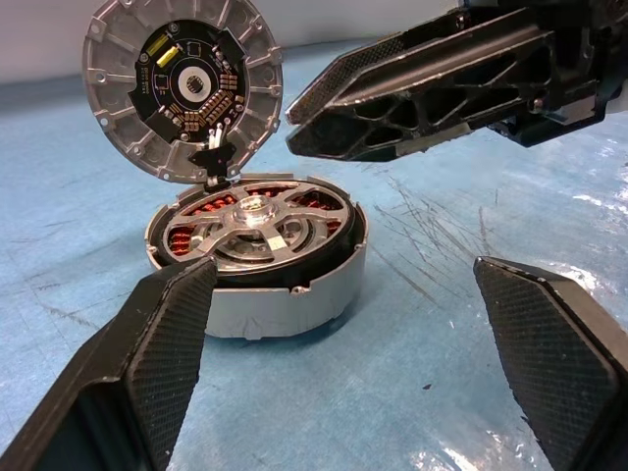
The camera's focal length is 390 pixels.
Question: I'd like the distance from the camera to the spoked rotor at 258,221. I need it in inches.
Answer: 6.4 in

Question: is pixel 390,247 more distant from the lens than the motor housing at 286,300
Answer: Yes

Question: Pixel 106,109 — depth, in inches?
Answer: 6.2 in

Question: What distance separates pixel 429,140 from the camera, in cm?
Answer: 12.0 cm

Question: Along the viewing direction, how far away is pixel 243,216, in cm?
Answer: 16.7 cm

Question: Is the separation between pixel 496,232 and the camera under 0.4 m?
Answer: Yes

